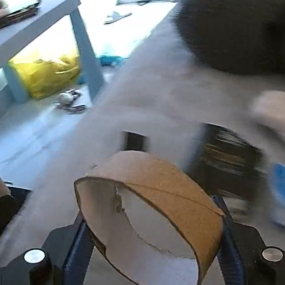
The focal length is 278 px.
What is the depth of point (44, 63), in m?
1.141
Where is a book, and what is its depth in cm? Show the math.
Position in the image: (224, 167)
Opposite edges: (191, 155), (259, 184)
Size in the image = √((259 - 191)² + (184 - 155)²) = 74 px
True size ≈ 5.3 cm
Depth = focal length · true size / size in the image = 278 · 5.3 / 74 = 19.9 cm
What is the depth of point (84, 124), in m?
0.299
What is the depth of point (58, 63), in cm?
117.8
